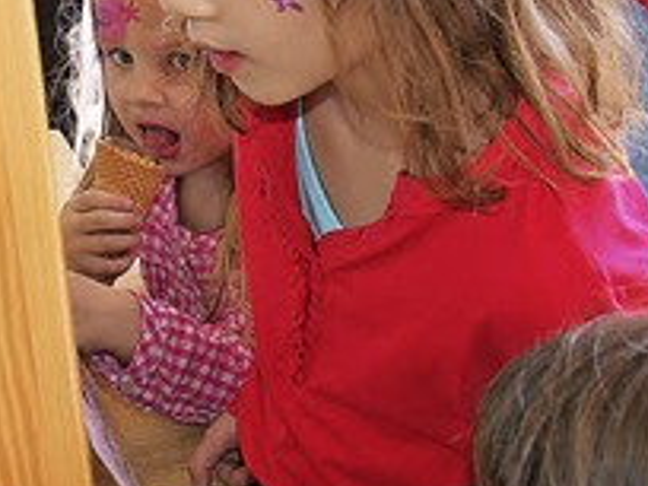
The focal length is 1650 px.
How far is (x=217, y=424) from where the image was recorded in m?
1.34

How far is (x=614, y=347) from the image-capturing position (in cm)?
92

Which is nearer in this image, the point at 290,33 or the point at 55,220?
the point at 55,220

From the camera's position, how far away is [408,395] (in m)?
1.15

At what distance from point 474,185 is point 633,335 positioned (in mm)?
200

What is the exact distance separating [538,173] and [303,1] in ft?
0.63

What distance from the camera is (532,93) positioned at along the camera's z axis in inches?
43.7

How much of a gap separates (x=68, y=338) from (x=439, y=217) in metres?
0.43

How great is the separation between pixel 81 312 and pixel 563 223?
1.60ft

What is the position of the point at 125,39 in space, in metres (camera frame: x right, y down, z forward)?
(-0.19, -0.19, 1.54)

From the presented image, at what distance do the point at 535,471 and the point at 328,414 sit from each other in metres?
0.31

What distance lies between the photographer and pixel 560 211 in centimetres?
110

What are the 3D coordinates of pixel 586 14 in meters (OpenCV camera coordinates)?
(0.18, -0.16, 1.18)

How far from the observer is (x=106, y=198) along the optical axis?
5.15 ft

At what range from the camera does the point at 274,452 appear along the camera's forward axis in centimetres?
124

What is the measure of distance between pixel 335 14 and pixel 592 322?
26 cm

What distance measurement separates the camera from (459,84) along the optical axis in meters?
1.11

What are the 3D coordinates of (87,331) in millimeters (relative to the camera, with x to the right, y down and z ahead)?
(-203, 76, 1404)

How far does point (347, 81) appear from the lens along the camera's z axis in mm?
1185
